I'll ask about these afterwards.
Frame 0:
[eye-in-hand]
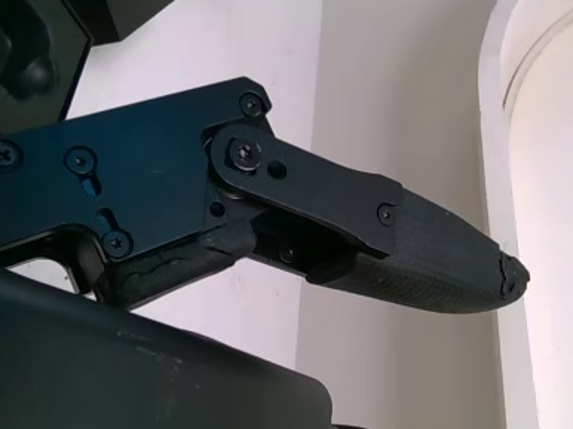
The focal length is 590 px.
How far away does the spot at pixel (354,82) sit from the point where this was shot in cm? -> 128 cm.
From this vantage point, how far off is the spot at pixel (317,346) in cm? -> 108 cm.
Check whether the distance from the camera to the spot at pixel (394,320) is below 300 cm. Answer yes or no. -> Yes.
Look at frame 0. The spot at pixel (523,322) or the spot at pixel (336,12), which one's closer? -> The spot at pixel (523,322).
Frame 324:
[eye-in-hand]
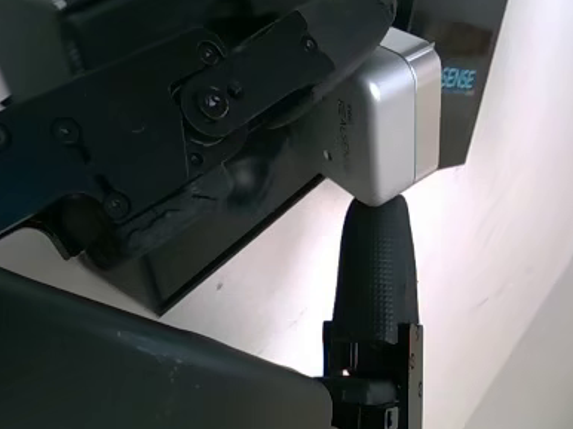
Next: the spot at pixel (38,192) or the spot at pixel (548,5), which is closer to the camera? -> The spot at pixel (38,192).
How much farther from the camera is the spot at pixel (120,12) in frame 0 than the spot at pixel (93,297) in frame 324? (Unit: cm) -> 14 cm.
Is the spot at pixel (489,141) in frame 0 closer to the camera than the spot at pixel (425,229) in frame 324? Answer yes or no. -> No.
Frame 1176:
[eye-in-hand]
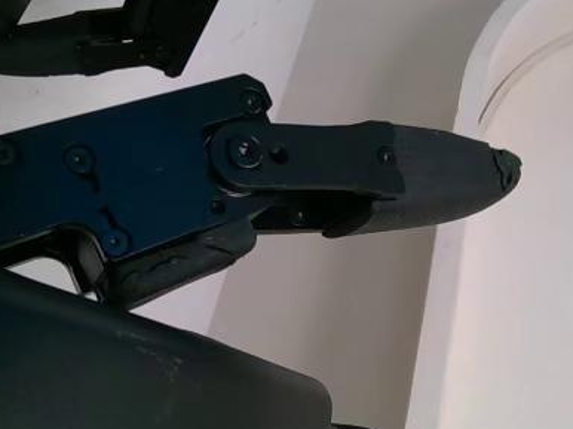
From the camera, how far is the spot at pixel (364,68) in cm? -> 122 cm.
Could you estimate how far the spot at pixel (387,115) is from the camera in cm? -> 117 cm.
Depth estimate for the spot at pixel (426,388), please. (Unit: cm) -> 77 cm.
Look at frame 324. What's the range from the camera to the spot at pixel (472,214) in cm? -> 45 cm.
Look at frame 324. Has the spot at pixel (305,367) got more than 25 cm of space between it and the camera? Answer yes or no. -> Yes.
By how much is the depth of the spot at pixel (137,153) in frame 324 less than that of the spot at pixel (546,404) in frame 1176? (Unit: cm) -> 77 cm.
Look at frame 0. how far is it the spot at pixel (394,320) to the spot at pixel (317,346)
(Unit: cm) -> 15 cm.
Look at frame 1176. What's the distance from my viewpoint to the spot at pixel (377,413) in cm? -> 95 cm.
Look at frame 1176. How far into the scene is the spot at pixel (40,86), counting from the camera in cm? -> 35 cm.
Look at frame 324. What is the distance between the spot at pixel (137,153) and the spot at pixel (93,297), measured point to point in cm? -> 12 cm.
